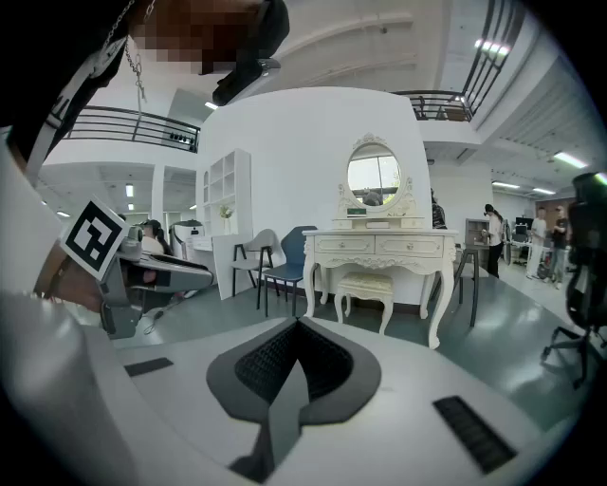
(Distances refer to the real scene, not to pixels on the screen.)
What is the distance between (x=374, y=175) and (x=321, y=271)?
957 mm

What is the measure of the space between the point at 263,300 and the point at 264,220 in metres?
0.870

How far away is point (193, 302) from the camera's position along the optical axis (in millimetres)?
1266

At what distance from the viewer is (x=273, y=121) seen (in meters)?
1.380

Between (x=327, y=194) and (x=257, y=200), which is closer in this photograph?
(x=327, y=194)

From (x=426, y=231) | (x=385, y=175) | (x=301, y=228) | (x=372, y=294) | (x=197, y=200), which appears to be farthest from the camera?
(x=197, y=200)

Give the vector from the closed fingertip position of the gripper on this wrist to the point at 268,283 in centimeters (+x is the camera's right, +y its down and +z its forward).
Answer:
(-41.4, 42.1, 155.9)

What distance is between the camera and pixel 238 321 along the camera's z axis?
102.5 centimetres

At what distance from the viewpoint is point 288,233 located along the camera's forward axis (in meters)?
1.439

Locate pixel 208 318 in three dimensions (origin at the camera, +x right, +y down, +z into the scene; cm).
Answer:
(-83.1, 64.7, 102.9)

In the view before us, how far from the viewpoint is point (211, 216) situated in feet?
5.662

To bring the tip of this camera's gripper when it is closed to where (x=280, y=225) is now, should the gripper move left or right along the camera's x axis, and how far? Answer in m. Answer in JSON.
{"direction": "left", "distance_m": 0.242}

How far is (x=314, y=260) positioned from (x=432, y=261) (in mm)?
684

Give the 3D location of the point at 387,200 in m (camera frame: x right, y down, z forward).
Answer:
(0.640, -0.332, 0.985)

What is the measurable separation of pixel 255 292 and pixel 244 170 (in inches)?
57.20

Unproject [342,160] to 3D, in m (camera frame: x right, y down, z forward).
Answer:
(0.327, -0.698, 1.084)

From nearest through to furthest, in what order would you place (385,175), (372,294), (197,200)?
(372,294) → (385,175) → (197,200)

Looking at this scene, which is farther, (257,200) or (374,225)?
(257,200)

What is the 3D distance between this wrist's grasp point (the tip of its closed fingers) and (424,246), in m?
0.789

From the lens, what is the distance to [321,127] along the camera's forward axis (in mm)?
1135

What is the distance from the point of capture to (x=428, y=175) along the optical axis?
31.54 inches

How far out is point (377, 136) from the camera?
0.900 m

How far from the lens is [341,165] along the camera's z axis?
3.586ft

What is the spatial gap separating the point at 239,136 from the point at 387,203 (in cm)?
211.2

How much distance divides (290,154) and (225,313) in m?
1.661

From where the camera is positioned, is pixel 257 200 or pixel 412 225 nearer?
pixel 412 225

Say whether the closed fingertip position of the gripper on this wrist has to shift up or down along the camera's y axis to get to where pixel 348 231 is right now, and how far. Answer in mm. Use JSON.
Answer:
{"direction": "up", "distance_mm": 126}
